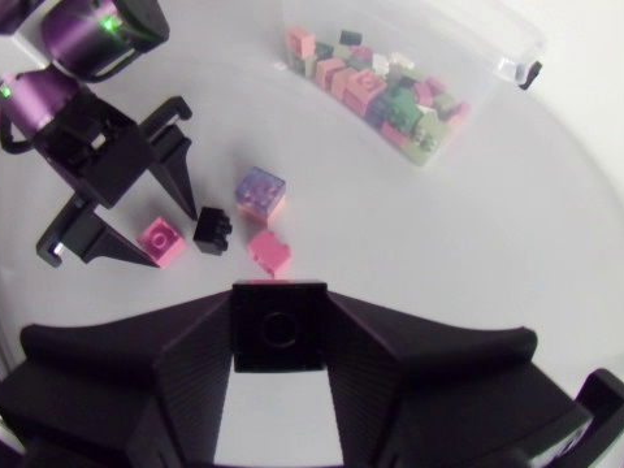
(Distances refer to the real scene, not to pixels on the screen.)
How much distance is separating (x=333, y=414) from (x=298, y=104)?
328 mm

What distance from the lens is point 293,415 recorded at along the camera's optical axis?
20.7 centimetres

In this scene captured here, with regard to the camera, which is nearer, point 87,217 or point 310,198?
point 87,217

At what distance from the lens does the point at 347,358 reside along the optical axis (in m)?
0.07

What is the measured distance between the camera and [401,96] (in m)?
0.26

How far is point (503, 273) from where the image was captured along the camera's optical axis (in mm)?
273

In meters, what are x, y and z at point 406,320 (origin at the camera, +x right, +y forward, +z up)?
(0.022, 0.065, -0.020)

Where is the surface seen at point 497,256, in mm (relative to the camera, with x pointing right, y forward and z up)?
(205, 280, -27)

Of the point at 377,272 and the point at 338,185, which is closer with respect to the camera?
the point at 377,272

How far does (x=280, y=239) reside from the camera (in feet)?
0.87

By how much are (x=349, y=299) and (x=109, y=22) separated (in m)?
0.17

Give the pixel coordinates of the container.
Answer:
(503,52)

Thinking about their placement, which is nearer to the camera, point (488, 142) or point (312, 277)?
point (312, 277)

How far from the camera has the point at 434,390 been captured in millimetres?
39

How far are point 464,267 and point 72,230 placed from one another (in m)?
0.34

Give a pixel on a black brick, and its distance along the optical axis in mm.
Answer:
(278, 341), 94 mm

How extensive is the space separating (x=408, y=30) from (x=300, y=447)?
34.3cm

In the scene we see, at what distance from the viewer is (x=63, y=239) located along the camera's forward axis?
0.492 ft

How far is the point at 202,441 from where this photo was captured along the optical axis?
5.8 centimetres
